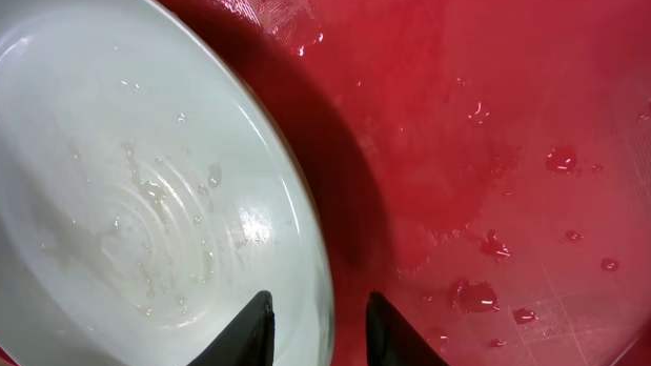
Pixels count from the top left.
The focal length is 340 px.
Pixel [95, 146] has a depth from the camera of 11.7 centimetres.
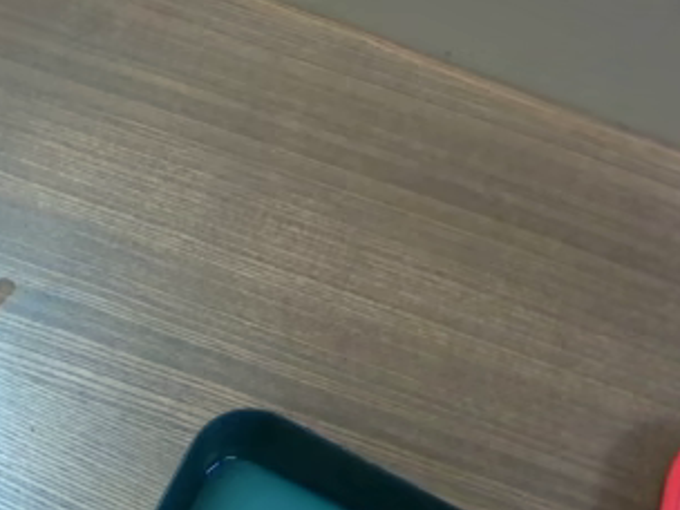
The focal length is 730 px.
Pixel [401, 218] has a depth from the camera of 39.8 centimetres.
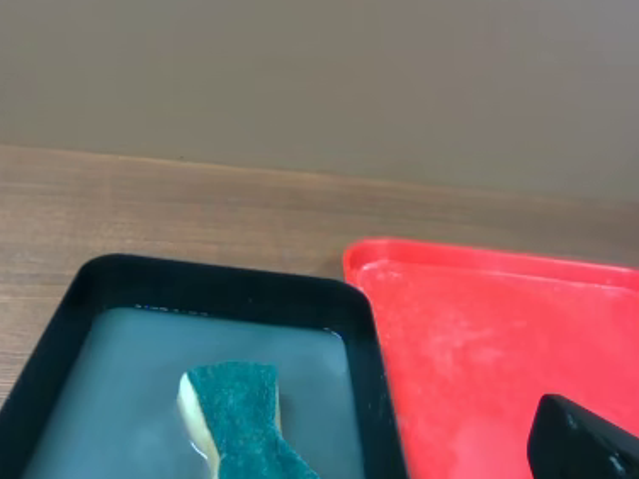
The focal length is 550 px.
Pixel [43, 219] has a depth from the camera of 45.2 centimetres.
